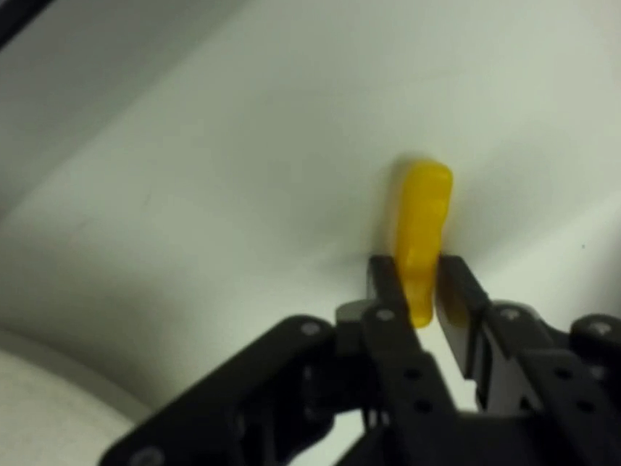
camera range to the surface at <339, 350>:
12 cm.
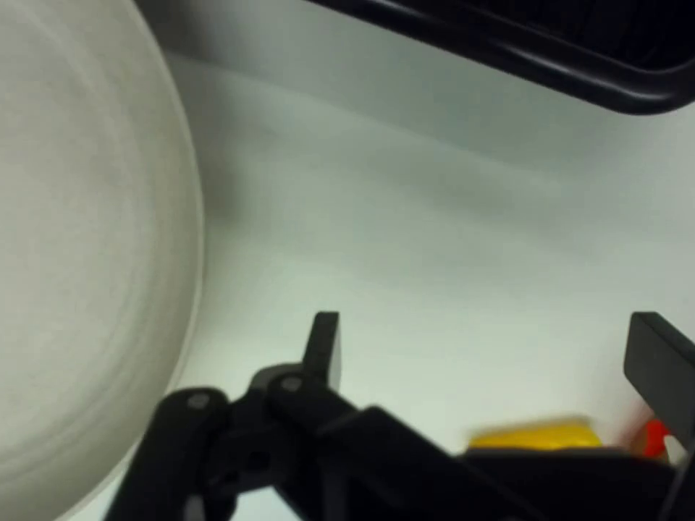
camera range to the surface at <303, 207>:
21 cm.
